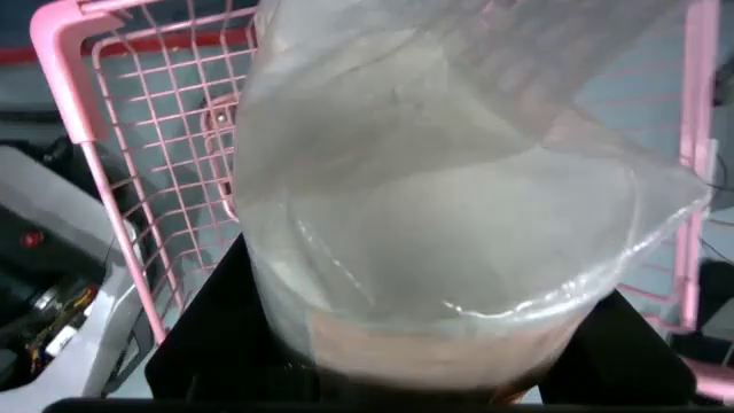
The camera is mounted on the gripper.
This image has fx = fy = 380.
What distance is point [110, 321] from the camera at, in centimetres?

Point [110, 321] sits about 72.7 centimetres away.

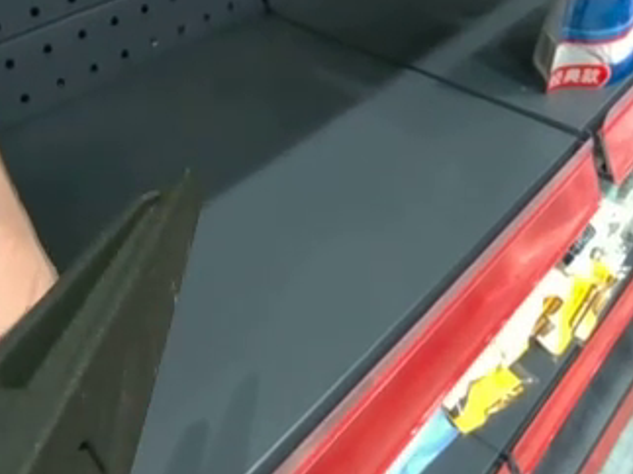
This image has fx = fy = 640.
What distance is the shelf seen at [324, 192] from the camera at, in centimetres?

The shelf seen at [324, 192] sits about 38.5 centimetres away.

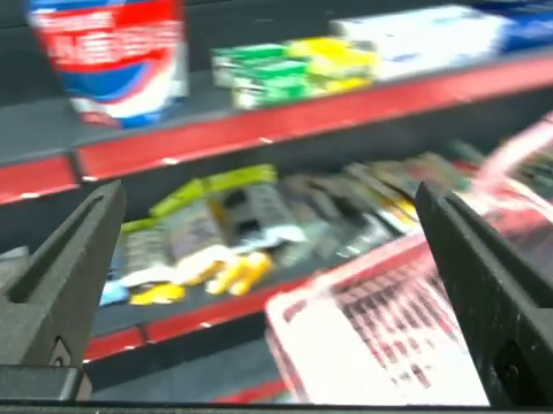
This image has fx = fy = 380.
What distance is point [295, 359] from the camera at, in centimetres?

Point [295, 359] sits about 47.6 centimetres away.

